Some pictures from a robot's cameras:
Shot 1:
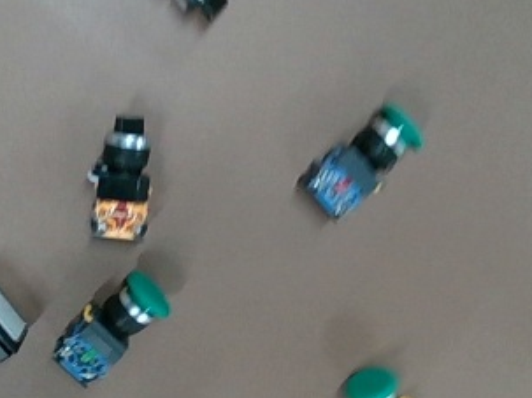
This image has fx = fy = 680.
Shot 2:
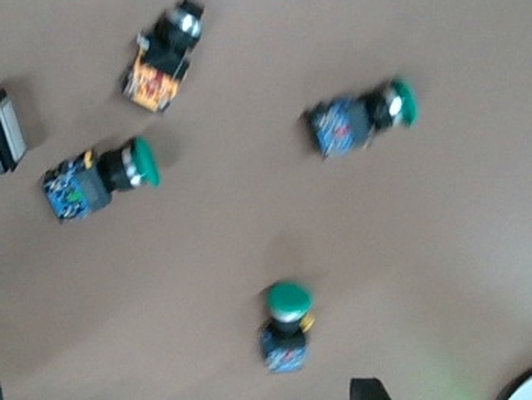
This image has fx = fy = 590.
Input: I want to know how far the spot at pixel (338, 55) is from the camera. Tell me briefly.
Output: 0.443 m from the camera.
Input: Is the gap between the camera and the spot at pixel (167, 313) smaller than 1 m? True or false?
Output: true
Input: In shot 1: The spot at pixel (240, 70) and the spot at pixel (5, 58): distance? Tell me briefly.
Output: Straight line: 0.146 m.
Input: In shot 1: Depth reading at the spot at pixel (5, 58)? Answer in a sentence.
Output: The depth is 0.410 m.
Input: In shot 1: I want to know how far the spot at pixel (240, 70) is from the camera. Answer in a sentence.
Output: It's 0.444 m away.
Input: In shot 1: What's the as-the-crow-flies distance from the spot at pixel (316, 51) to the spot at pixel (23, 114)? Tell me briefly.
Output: About 0.192 m.
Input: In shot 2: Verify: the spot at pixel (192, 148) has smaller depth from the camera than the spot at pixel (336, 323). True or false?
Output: true
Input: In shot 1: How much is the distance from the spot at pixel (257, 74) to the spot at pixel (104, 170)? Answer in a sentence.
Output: That's roughly 0.117 m.
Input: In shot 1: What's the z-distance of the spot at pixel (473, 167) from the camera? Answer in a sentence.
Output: It's roughly 0.496 m from the lens.
